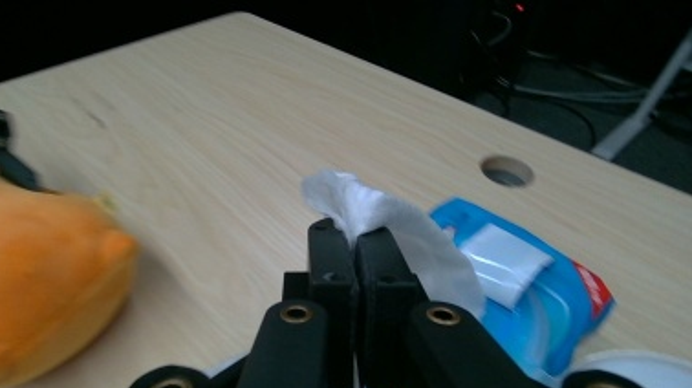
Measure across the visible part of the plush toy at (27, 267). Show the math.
Physical size ≈ 10.2 cm
Opposite edges: (27, 191), (27, 379)
Size in the image = 379 − 191 = 188 px
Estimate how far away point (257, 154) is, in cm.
40.7
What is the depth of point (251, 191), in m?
0.368
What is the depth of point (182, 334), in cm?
26.6
